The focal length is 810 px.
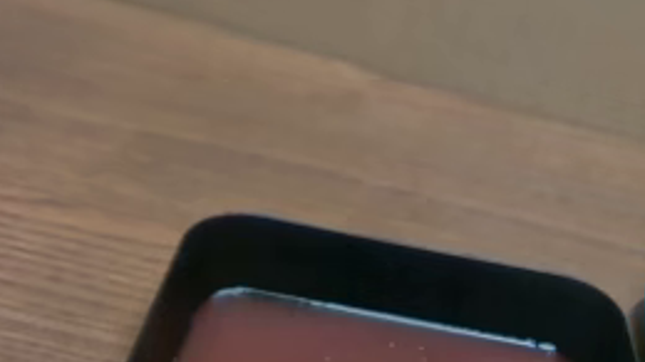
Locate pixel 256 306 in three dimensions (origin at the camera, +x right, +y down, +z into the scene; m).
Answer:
(-0.026, 0.053, 0.355)

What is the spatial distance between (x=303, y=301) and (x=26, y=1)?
0.344 metres

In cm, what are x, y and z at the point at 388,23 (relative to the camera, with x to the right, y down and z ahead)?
(5.0, -11.5, 60.1)

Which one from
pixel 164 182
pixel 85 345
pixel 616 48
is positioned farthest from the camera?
pixel 616 48

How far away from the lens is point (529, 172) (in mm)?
522

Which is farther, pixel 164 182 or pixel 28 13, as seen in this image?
pixel 28 13

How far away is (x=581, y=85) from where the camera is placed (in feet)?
1.937

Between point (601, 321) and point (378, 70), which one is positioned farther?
point (378, 70)

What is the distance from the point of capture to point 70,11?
0.596 m

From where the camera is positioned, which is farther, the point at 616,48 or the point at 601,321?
the point at 616,48

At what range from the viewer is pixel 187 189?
0.437 meters

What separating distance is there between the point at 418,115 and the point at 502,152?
65mm

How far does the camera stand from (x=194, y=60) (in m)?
0.569

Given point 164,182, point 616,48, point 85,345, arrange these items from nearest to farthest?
point 85,345
point 164,182
point 616,48

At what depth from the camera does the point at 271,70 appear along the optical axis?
578 millimetres

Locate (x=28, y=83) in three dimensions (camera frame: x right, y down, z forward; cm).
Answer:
(-15.9, -5.4, 50.1)

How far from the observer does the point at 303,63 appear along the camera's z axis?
600mm

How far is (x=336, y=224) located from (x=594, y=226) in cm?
16.3

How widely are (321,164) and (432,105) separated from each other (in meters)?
0.135

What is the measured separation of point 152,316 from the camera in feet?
0.957

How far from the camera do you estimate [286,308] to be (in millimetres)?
356

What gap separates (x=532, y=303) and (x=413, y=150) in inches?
7.48

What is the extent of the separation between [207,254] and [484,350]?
125 mm
